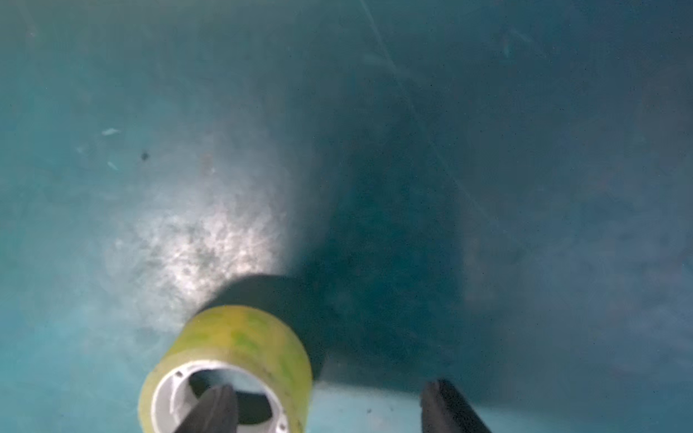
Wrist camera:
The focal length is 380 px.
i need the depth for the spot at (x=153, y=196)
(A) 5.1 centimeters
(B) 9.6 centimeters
B
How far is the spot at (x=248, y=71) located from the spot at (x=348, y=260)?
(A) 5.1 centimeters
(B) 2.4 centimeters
A
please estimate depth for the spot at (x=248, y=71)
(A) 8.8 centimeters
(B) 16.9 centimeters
A
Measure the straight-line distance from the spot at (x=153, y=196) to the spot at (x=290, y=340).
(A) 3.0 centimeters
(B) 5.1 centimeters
B
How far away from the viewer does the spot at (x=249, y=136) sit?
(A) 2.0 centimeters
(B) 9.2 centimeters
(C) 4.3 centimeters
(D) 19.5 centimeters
B
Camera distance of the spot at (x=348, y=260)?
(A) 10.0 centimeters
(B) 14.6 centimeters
A
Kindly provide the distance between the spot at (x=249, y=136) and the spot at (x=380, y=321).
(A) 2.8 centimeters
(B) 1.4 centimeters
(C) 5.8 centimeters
C
